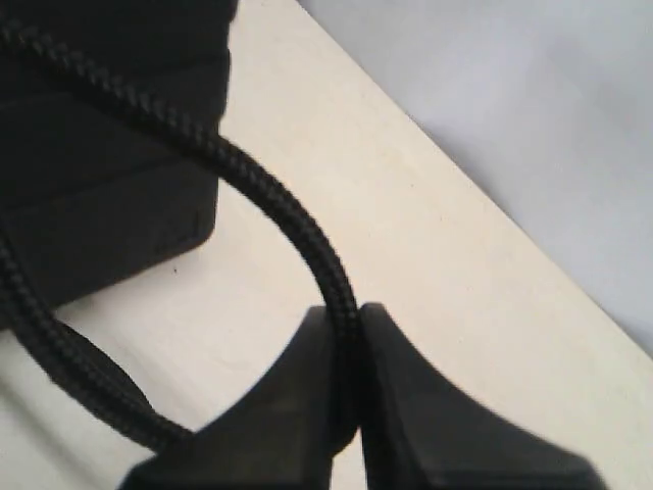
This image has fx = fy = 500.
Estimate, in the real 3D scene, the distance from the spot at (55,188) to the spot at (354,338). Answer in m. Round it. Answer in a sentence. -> The segment joining the spot at (55,188) and the spot at (354,338) has a length of 0.11 m.
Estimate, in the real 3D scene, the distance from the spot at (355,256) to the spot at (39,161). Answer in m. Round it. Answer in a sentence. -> The segment joining the spot at (355,256) and the spot at (39,161) has a length of 0.20 m.
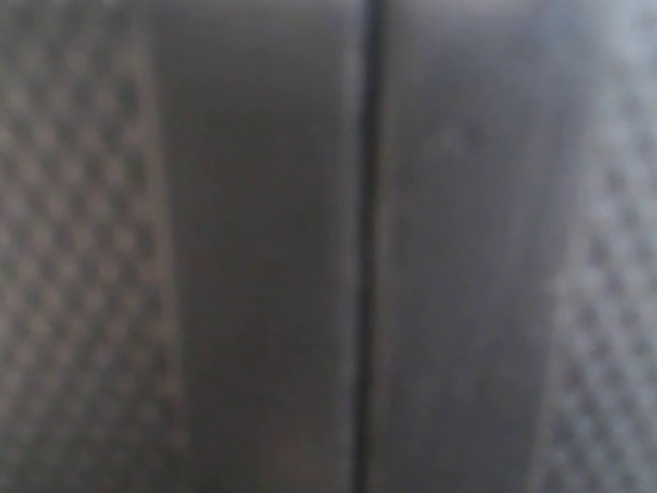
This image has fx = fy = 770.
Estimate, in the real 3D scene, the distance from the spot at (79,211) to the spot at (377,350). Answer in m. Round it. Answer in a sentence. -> The segment joining the spot at (79,211) and the spot at (377,350) has a length of 0.02 m.
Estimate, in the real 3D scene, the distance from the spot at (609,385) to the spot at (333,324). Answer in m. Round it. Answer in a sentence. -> The segment joining the spot at (609,385) and the spot at (333,324) has a length of 0.02 m.
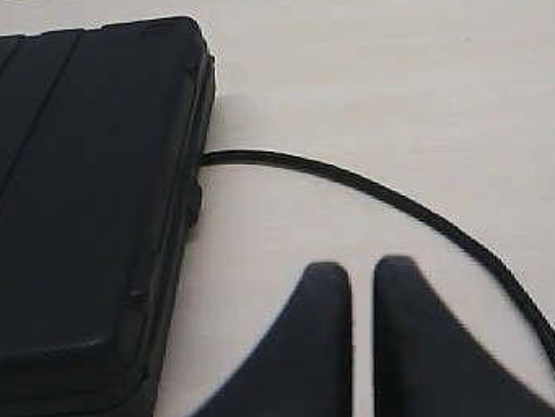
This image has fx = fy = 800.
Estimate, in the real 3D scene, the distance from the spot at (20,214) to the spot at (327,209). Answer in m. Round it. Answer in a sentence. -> The segment joining the spot at (20,214) and the spot at (327,209) has a length of 0.16 m.
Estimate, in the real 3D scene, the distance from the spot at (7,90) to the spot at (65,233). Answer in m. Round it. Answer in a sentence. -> The segment joining the spot at (7,90) and the spot at (65,233) has a length of 0.15 m.
